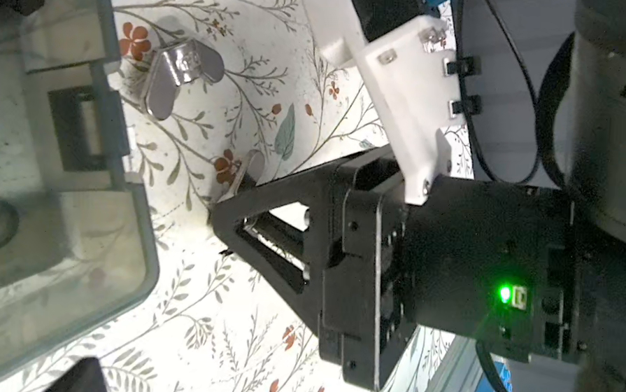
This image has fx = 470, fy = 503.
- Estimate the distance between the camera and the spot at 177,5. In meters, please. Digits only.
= 0.218
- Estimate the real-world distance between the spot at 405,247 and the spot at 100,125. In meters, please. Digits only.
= 0.113
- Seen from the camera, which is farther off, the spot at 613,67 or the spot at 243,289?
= spot at 243,289
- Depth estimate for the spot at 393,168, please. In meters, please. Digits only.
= 0.201
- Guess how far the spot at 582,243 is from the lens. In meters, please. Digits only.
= 0.154
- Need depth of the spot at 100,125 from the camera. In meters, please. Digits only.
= 0.151
